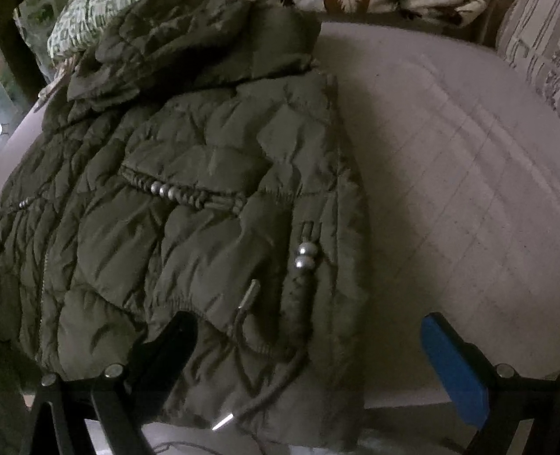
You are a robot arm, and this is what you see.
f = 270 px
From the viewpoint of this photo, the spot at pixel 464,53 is 37.7 cm away.
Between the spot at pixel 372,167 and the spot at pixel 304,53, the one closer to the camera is the spot at pixel 372,167.
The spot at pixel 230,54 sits 27.4 cm from the camera.
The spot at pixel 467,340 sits 13.8 cm from the camera.
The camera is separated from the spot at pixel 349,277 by 13.5 cm.
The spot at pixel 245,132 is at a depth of 21.1 cm.
